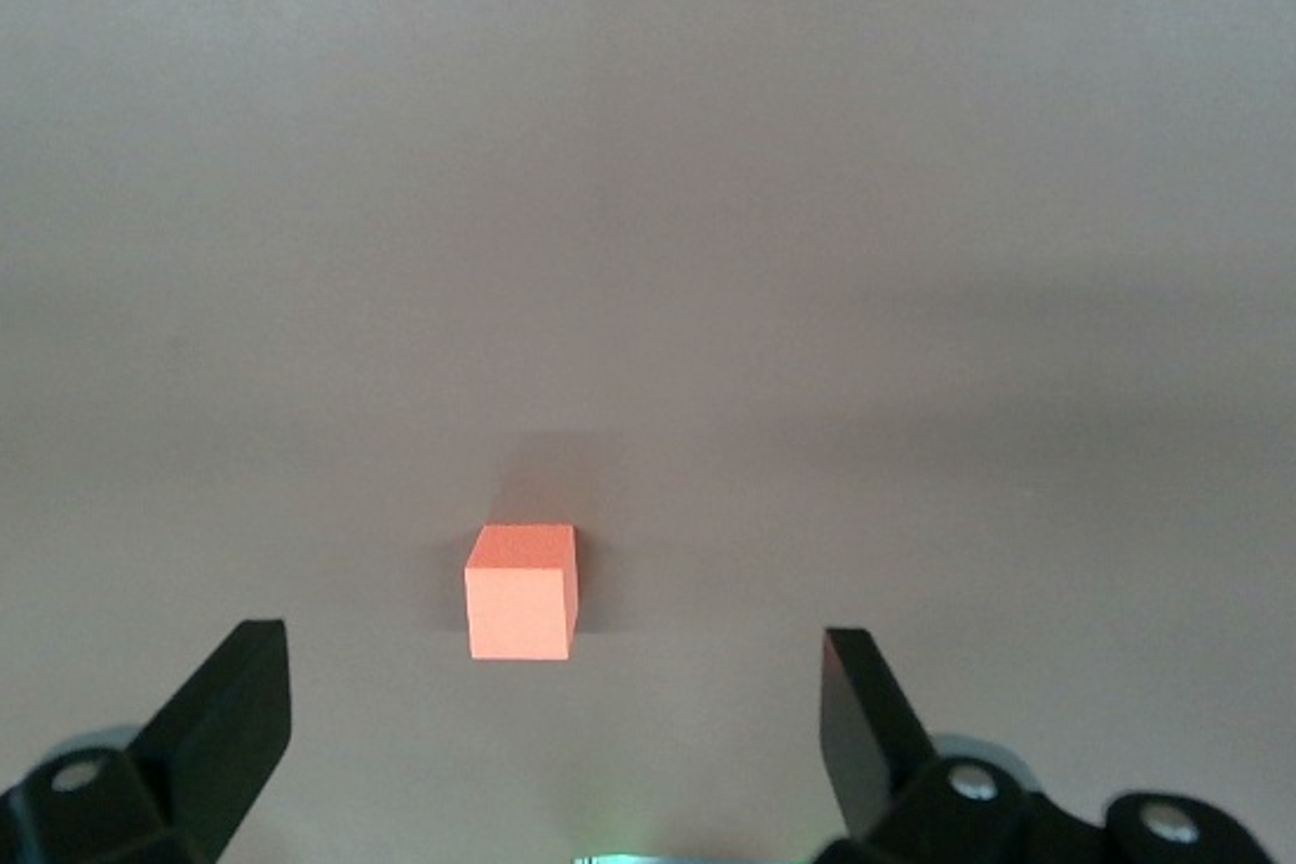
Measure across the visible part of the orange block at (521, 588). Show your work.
Physical size: about 8.4 cm
Edge pixels: (521, 524), (521, 660)
Size in the image = 660 - 524 = 136 px
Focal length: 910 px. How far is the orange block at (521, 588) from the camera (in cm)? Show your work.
Depth = focal length * physical size / size in the image = 910 * 8.4 / 136 = 56.2 cm
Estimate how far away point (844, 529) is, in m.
0.591
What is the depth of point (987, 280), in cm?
54.5
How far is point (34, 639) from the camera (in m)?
0.645
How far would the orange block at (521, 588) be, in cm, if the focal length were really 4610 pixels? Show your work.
Depth = focal length * physical size / size in the image = 4610 * 8.4 / 136 = 284.7 cm
